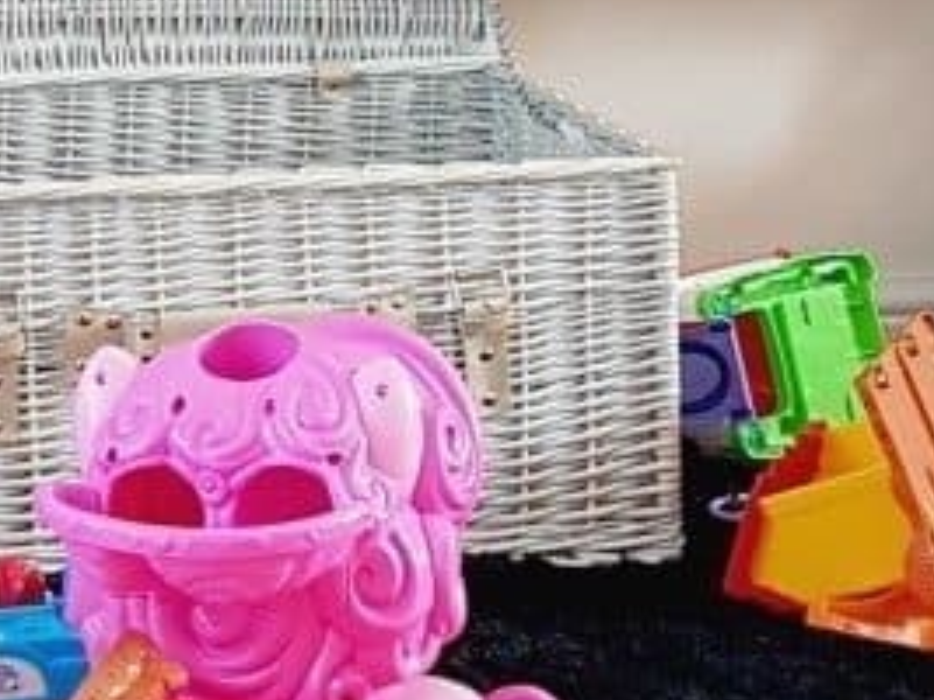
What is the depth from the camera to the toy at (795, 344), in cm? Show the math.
Edge pixels: (771, 258), (771, 460)
Real size across the line of sight ~ 14.8 cm
Apparent size = 460 - 258 = 202 px
Focal length ~ 3500 px
Distance from the camera = focal length * real size / apparent size = 3500 * 14.8 / 202 = 256.4 cm
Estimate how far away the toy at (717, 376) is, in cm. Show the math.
Edge pixels: (713, 319), (717, 449)
Real size across the line of sight ~ 9.6 cm
Apparent size = sqrt((717 - 713)**2 + (449 - 319)**2) = 130 px
Distance from the camera = focal length * real size / apparent size = 3500 * 9.6 / 130 = 258.5 cm
